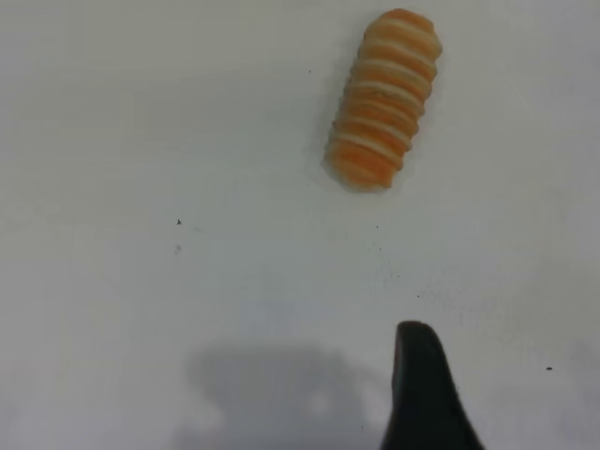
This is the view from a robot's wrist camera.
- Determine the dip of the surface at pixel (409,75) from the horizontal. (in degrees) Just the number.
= 15
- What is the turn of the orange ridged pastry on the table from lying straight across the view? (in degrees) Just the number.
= 72
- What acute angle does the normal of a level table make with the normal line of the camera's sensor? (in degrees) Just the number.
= 14
